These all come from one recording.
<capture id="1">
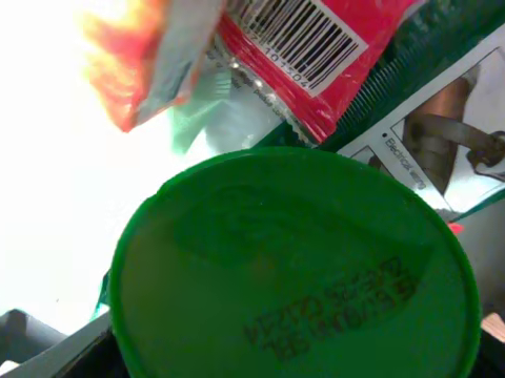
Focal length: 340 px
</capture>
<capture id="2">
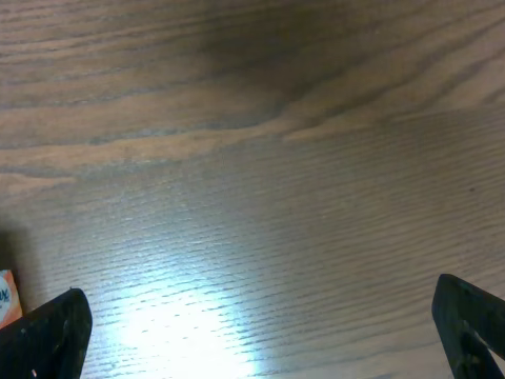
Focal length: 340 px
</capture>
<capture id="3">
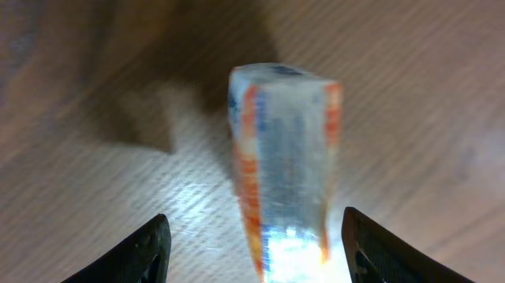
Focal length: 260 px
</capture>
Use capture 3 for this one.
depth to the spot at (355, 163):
0.145 m.
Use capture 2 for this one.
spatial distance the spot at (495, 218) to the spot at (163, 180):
0.236 m.
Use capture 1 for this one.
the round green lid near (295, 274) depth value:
0.065 m.
